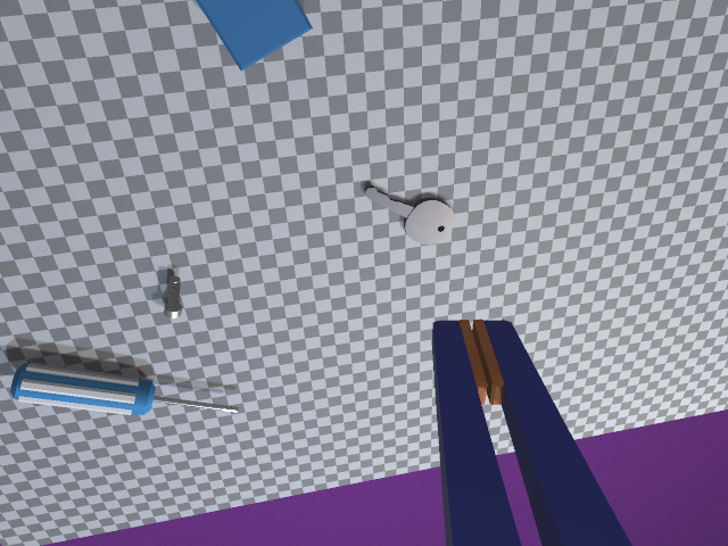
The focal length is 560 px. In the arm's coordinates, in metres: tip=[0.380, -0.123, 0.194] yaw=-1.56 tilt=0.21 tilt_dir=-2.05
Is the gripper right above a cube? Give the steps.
Cube: at (255, 26)
Where the gripper would land: (336, 78)
Gap right in the image ~ -0.035 m
Gap up in the image ~ 0.030 m
Image right, in the arm's axes = (cos(yaw), sin(yaw)) = (cos(-1.56), sin(-1.56)) = (0.011, -1.000)
Image up, in the arm's axes = (-sin(yaw), cos(yaw)) = (1.000, 0.011)
Move = gap right * image right + gap up * image up = -0.035 * (0.011, -1.000) + 0.030 * (1.000, 0.011) = (0.030, 0.035) m
Goal = tip + move = (0.380, -0.123) + (0.030, 0.035) = (0.410, -0.088) m
Length of the move = sqrt(0.030**2 + 0.035**2) = 0.046 m
Lined up (within 0.02 m)? 0.046 >= 0.02, so no
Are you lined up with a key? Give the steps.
Key: at (419, 216)
Where the gripper would land: (336, 78)
Gap right in the image ~ 0.042 m
Gap up in the image ~ -0.075 m
Image right, in the arm's axes = (cos(yaw), sin(yaw)) = (cos(-1.56), sin(-1.56)) = (0.011, -1.000)
Image up, in the arm's axes = (-sin(yaw), cos(yaw)) = (1.000, 0.011)
Move = gap right * image right + gap up * image up = 0.042 * (0.011, -1.000) + (-0.075) * (1.000, 0.011) = (-0.075, -0.043) m
Goal = tip + move = (0.380, -0.123) + (-0.075, -0.043) = (0.305, -0.166) m
Length of the move = sqrt((-0.075)**2 + (-0.043)**2) = 0.086 m
Lined up (within 0.02 m)? 0.086 >= 0.02, so no
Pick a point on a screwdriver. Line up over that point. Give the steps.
Screwdriver: at (91, 390)
Where the gripper would land: (336, 78)
Gap right in the image ~ -0.147 m
Gap up in the image ~ -0.156 m
Image right, in the arm's axes = (cos(yaw), sin(yaw)) = (cos(-1.56), sin(-1.56)) = (0.011, -1.000)
Image up, in the arm's axes = (-sin(yaw), cos(yaw)) = (1.000, 0.011)
Move = gap right * image right + gap up * image up = -0.147 * (0.011, -1.000) + (-0.156) * (1.000, 0.011) = (-0.158, 0.145) m
Goal = tip + move = (0.380, -0.123) + (-0.158, 0.145) = (0.222, 0.022) m
Length of the move = sqrt((-0.158)**2 + 0.145**2) = 0.214 m
Already lined up (within 0.02 m)? 0.214 >= 0.02, so no
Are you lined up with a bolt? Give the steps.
Bolt: at (173, 298)
Where the gripper would land: (336, 78)
Gap right in the image ~ -0.094 m
Gap up in the image ~ -0.108 m
Image right, in the arm's axes = (cos(yaw), sin(yaw)) = (cos(-1.56), sin(-1.56)) = (0.011, -1.000)
Image up, in the arm's axes = (-sin(yaw), cos(yaw)) = (1.000, 0.011)
Move = gap right * image right + gap up * image up = -0.094 * (0.011, -1.000) + (-0.108) * (1.000, 0.011) = (-0.109, 0.093) m
Goal = tip + move = (0.380, -0.123) + (-0.109, 0.093) = (0.271, -0.030) m
Length of the move = sqrt((-0.109)**2 + 0.093**2) = 0.143 m
Lined up (within 0.02 m)? 0.143 >= 0.02, so no
